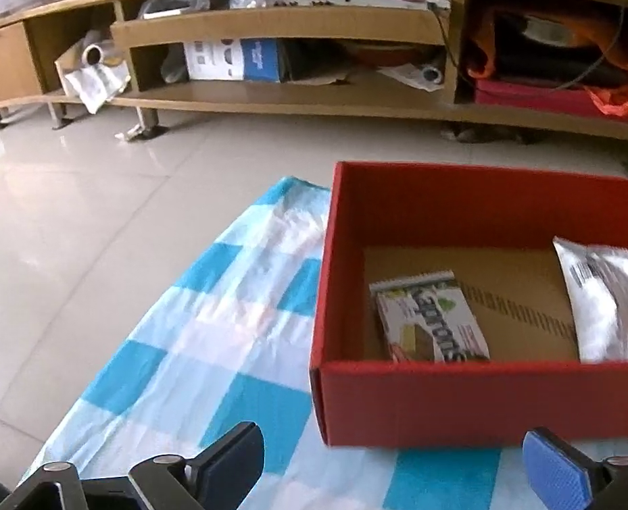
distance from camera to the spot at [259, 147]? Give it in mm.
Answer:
Estimated at 1055 millimeters.
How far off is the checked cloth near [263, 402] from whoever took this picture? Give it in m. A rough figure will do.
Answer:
That's 0.29 meters.
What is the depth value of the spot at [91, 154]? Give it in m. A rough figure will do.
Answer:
1.17 meters.
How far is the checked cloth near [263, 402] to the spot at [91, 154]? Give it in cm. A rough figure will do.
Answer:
Around 109 centimeters, point to point.
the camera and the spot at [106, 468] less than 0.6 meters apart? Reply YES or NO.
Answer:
YES
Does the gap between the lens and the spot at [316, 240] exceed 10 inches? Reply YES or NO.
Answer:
YES
